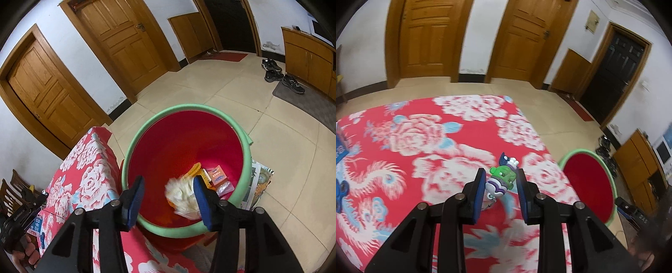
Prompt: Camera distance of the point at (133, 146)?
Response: 28.2cm

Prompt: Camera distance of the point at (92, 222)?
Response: 6.0cm

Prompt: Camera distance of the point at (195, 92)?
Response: 124.4cm

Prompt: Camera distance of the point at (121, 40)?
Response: 128.7cm

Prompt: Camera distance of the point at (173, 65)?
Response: 175.6cm

